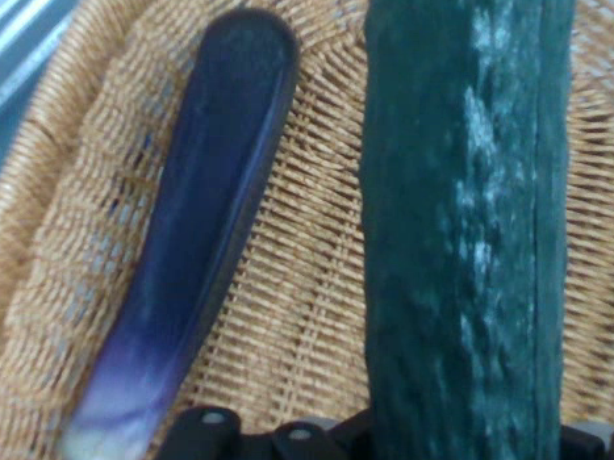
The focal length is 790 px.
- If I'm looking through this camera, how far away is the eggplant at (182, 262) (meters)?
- 0.278 meters.
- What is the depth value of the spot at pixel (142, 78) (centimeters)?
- 29.8 centimeters.
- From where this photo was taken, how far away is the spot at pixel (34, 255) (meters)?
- 0.269 meters.
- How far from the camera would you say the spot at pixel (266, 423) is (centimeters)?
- 29.2 centimeters.
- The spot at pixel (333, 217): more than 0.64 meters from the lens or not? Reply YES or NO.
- NO.
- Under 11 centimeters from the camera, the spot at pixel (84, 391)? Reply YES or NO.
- NO.
